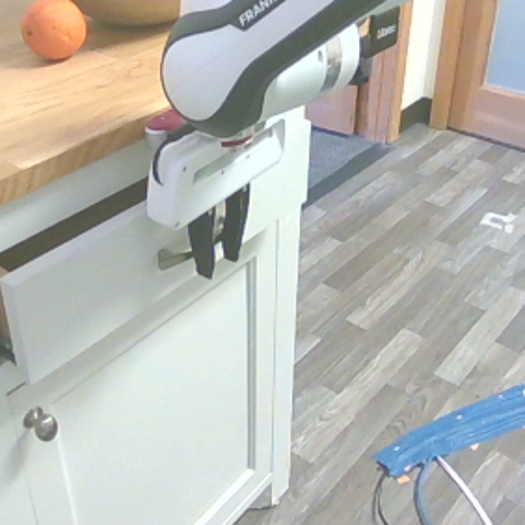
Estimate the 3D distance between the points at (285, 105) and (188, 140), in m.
0.142
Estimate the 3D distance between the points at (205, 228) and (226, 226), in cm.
5.6
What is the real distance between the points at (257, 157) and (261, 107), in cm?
23.1
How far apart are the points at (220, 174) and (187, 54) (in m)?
0.203
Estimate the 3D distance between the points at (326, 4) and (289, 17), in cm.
2.9
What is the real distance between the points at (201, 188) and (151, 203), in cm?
5.2
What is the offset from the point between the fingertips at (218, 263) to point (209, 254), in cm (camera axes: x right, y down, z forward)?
-1.0, -1.5, -3.8
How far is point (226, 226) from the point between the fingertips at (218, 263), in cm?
4.3
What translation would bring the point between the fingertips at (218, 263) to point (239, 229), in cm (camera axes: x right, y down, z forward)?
2.3, -3.8, -0.7
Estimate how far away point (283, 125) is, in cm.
79.1
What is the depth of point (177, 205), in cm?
68.4
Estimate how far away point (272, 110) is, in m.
0.569
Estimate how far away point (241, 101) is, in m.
0.536
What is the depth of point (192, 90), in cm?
54.9
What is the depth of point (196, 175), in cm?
69.9
